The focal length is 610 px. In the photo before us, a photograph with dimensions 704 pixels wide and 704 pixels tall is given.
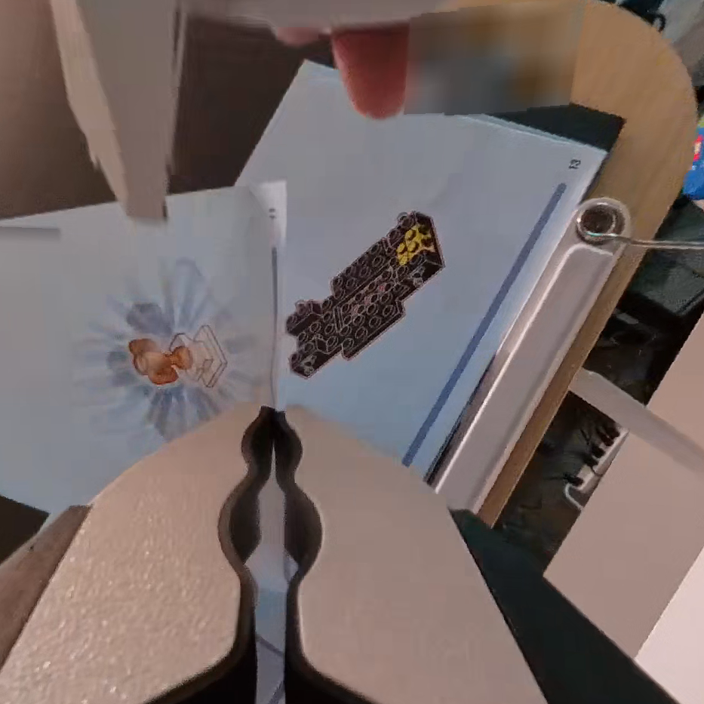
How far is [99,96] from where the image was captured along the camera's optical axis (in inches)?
3.56

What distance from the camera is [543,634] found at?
0.074 meters

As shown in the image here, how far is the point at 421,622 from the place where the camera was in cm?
7.3

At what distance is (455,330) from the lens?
181mm

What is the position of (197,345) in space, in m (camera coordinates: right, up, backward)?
(-0.038, 0.000, -0.146)

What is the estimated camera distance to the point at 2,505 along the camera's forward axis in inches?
7.74

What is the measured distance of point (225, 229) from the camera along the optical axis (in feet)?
0.457

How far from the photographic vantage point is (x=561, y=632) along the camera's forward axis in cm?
7.4

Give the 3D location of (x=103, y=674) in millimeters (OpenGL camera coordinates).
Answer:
(-28, -36, -60)

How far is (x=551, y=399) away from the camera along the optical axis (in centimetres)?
18.6

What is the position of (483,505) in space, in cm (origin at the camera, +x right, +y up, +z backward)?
(3.7, -4.6, -17.4)

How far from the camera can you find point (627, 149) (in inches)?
7.77
